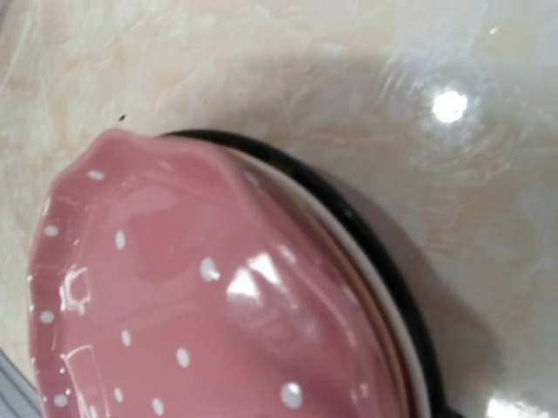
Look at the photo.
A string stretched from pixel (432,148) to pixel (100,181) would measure 5 in.
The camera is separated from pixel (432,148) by 6 in.
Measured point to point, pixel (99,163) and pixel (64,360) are 4 in apart.
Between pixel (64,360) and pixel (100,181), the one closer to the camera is pixel (100,181).
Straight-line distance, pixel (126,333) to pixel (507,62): 7 in.
